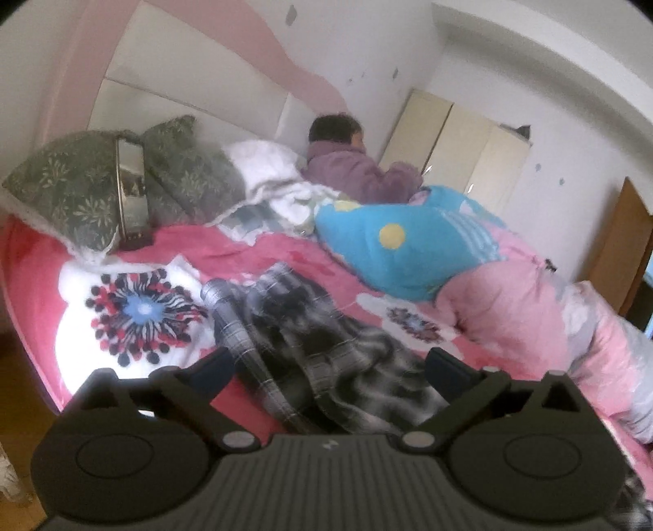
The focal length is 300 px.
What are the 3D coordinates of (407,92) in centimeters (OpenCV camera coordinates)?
(62.7, -148.2, 206.3)

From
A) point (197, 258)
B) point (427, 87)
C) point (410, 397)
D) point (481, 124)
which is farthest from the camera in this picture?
point (427, 87)

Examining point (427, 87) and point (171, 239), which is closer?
point (171, 239)

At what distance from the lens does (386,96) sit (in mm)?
1773

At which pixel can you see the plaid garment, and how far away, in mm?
[327,360], 252 mm

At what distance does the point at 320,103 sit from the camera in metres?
1.12

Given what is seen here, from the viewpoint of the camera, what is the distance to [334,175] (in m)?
0.98

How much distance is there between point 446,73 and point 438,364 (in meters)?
3.17

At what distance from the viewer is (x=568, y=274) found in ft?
7.03

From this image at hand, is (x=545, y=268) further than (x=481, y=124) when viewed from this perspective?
No

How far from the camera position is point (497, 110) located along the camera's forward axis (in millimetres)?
2196

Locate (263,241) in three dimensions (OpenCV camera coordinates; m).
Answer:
(-0.139, -0.077, 0.627)

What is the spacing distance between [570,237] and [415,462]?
2.99m

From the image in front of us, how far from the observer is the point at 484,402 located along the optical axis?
0.231 ft

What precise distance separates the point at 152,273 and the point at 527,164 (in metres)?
2.91

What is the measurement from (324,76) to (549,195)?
2236mm

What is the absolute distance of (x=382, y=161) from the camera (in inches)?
89.02

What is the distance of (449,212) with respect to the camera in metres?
0.67
